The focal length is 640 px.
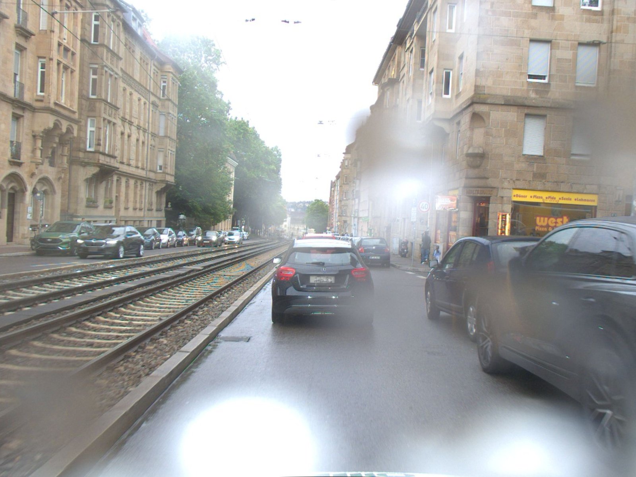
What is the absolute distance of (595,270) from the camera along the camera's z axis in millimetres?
5016

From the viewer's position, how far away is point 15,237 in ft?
119

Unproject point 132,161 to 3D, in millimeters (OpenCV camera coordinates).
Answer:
(-16202, -6394, 56344)

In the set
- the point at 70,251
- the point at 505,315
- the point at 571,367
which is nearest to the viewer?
the point at 571,367

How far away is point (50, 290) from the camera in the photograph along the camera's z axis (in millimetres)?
15140

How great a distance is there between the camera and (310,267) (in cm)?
1046

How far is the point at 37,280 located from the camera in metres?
16.0

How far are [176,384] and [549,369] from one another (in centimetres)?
350

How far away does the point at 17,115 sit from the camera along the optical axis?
34518mm

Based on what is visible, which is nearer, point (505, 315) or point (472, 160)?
point (505, 315)

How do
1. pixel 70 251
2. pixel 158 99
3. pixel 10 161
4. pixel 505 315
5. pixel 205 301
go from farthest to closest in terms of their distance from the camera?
1. pixel 158 99
2. pixel 10 161
3. pixel 70 251
4. pixel 205 301
5. pixel 505 315

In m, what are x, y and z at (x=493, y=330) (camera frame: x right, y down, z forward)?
(2.03, 1.01, 7.36)

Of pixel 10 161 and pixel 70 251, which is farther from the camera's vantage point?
pixel 10 161

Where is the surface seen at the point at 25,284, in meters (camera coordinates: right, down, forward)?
(-6.89, 1.04, 15.29)

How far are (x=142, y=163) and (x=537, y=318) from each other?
58.0 meters

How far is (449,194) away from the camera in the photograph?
33.5 metres

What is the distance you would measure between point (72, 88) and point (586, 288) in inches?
1573

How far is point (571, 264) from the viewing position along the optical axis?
17.9ft

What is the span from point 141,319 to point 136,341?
3.19m

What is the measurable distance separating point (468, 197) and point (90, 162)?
2750 cm

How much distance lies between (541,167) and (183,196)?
48961 millimetres

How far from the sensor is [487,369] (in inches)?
289

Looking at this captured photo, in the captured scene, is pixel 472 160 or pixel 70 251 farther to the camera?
pixel 70 251
